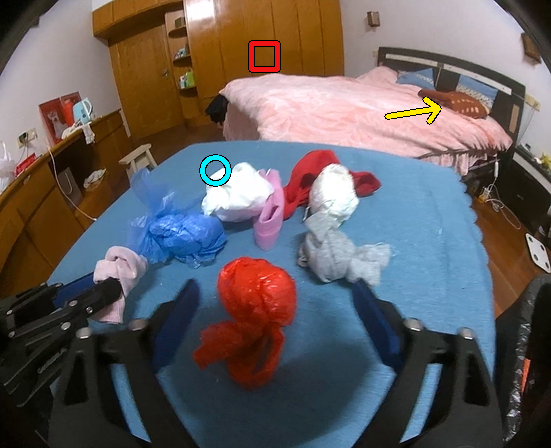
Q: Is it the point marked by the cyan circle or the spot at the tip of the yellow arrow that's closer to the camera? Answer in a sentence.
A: Of the point marked by the cyan circle and the spot at the tip of the yellow arrow, nearest the camera position is the point marked by the cyan circle.
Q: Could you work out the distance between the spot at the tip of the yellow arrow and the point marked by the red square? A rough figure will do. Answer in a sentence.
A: Measured point to point, the spot at the tip of the yellow arrow and the point marked by the red square are 8 feet apart.
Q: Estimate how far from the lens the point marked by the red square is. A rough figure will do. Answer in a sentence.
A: The camera sees the point marked by the red square at a depth of 7 feet.
